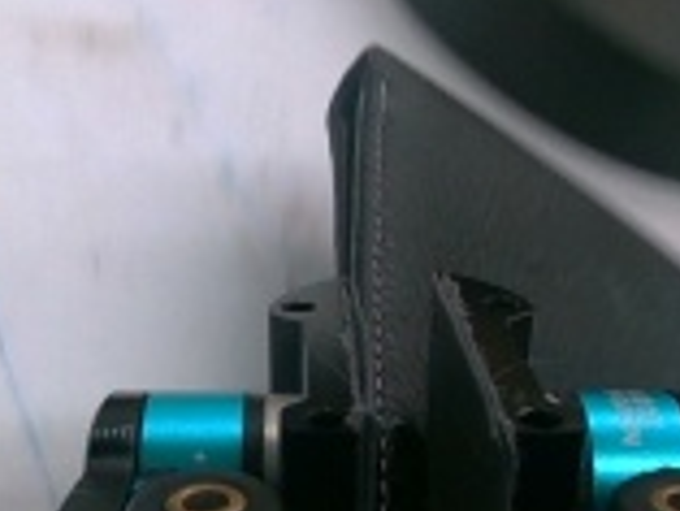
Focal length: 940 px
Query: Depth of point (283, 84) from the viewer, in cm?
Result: ~21.5 centimetres
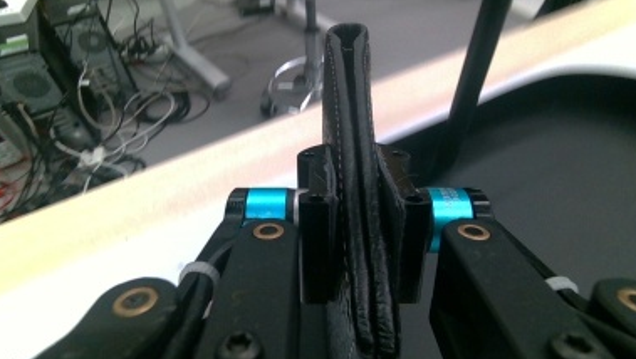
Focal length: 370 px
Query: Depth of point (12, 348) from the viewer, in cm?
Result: ~16.5 centimetres
